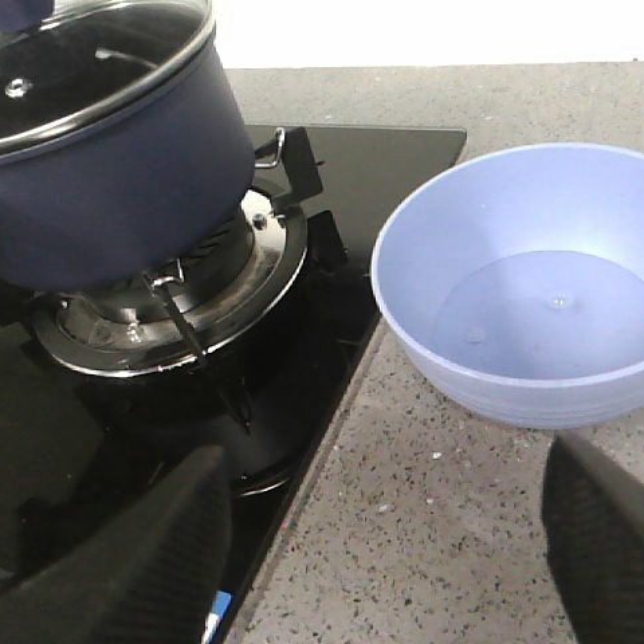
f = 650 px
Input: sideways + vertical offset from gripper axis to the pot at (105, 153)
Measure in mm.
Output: left 118mm / up 34mm
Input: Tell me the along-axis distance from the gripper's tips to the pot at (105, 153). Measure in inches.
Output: 7.4in
